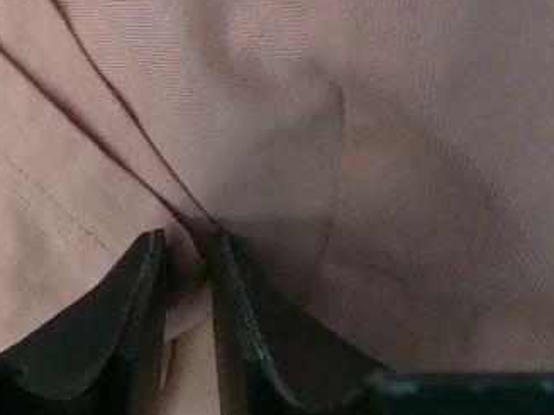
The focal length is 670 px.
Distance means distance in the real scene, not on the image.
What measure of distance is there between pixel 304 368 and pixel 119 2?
0.084m

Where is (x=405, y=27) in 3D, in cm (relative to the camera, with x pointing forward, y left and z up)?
(10.3, -1.9, 2.7)

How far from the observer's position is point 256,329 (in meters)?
0.091

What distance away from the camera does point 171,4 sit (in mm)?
120

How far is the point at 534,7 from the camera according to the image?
0.101 metres

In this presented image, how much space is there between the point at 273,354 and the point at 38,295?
0.097 meters

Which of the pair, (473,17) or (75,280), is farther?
(75,280)

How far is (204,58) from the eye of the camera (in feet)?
0.396

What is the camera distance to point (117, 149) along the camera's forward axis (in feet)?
0.458

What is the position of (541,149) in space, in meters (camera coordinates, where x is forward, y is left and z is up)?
(0.107, -0.040, 0.009)

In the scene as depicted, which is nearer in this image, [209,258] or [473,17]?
[473,17]

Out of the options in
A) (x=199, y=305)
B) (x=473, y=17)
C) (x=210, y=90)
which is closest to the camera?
(x=473, y=17)

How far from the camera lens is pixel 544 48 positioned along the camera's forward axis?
10.3 centimetres

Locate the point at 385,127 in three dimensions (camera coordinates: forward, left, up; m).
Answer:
(0.112, -0.018, 0.013)

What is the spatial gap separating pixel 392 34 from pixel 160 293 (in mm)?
61

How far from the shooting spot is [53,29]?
5.38 inches

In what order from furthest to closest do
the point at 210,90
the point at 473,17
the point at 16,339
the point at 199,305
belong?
the point at 16,339 → the point at 199,305 → the point at 210,90 → the point at 473,17

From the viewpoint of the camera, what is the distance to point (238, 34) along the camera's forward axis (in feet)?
0.387

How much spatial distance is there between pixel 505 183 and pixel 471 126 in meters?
0.011

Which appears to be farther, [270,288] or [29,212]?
[29,212]

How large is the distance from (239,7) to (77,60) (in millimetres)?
41

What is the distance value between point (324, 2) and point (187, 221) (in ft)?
0.179

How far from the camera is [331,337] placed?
9.0 centimetres
